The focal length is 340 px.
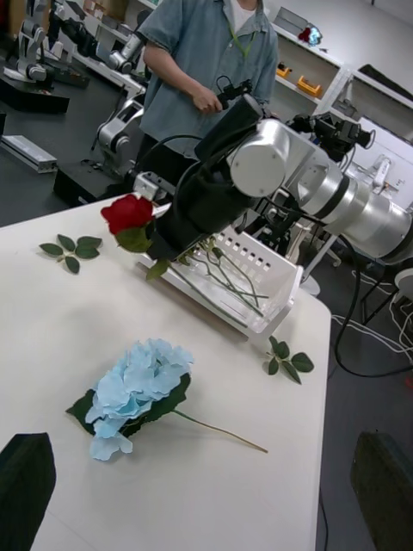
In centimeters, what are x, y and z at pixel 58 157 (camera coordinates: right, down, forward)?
(-123.3, -100.6, 283.8)

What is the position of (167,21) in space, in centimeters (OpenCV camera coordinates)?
(-13.8, -94.0, 123.4)

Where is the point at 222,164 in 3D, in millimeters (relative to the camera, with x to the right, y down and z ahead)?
(22, -142, 427)

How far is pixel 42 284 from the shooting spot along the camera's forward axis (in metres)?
0.590

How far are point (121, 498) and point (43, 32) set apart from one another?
411.5cm

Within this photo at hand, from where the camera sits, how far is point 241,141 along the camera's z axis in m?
0.407

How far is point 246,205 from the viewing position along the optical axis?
0.448 m

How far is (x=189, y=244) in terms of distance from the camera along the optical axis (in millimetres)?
499

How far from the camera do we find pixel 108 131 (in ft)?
6.584

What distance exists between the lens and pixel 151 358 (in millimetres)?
431

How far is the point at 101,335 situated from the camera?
22.18 inches

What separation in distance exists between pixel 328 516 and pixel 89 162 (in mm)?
2761

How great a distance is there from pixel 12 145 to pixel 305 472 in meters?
2.800

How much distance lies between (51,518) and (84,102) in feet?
16.592

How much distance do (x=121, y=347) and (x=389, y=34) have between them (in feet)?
18.453

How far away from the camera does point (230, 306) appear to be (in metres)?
0.794

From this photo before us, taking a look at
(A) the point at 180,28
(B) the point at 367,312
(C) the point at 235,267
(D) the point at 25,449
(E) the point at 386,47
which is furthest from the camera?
(E) the point at 386,47

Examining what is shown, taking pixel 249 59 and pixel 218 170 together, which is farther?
pixel 249 59

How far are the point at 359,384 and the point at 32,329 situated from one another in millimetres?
2203

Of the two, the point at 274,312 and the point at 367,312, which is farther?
the point at 367,312

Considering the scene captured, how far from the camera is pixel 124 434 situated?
42.8 cm

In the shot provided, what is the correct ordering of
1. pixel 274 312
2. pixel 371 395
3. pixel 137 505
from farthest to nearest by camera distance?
1. pixel 371 395
2. pixel 274 312
3. pixel 137 505

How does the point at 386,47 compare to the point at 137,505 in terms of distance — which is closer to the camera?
the point at 137,505
